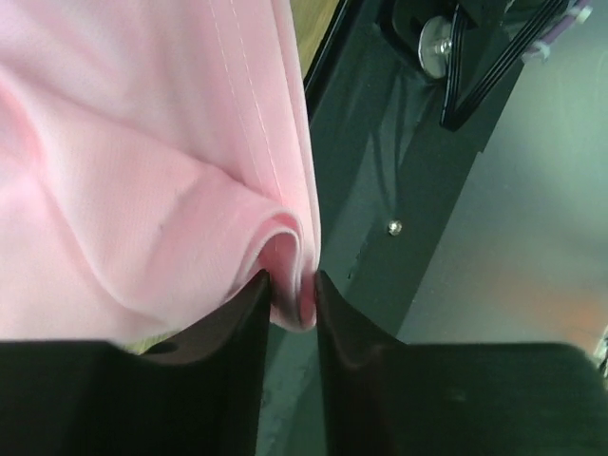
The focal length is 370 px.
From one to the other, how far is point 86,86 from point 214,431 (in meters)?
0.113

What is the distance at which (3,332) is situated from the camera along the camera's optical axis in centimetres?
12.2

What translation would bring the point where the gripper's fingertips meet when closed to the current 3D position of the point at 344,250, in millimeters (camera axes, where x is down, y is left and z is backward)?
(-9, -27, -54)

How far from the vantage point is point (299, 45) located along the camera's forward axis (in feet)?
0.526

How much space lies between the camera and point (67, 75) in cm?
11.6

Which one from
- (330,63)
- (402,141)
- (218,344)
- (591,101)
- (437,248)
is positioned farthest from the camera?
(591,101)

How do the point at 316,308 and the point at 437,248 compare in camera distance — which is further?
the point at 437,248

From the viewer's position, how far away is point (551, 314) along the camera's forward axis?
36.8 cm

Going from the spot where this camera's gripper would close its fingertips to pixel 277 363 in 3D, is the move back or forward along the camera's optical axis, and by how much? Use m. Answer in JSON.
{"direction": "forward", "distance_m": 0.050}

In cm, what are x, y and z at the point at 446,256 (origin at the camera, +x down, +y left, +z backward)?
(1.7, -9.5, -25.2)

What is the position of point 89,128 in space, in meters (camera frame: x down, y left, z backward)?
(-0.034, 0.071, -0.120)

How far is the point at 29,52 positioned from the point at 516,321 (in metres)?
0.374

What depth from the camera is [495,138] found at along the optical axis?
0.247 meters

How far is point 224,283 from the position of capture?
0.428 ft

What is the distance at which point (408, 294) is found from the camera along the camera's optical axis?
240 millimetres

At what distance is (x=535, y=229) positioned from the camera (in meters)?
0.307

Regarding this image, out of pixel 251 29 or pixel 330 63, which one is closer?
pixel 251 29

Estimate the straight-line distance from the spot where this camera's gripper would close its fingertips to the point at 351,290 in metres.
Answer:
0.072

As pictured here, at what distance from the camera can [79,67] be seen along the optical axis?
11.7 cm

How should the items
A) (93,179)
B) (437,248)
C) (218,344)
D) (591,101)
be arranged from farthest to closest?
(591,101)
(437,248)
(93,179)
(218,344)

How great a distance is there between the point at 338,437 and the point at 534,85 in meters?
0.279

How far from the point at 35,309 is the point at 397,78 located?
0.614ft

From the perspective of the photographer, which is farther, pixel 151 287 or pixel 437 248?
pixel 437 248

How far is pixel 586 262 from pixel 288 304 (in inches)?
15.18

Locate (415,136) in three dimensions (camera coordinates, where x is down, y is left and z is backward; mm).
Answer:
(-54, -61, -207)

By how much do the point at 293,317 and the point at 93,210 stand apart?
0.078 m

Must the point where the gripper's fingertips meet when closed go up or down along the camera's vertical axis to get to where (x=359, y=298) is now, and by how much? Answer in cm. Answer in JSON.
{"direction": "down", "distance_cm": 2.0}
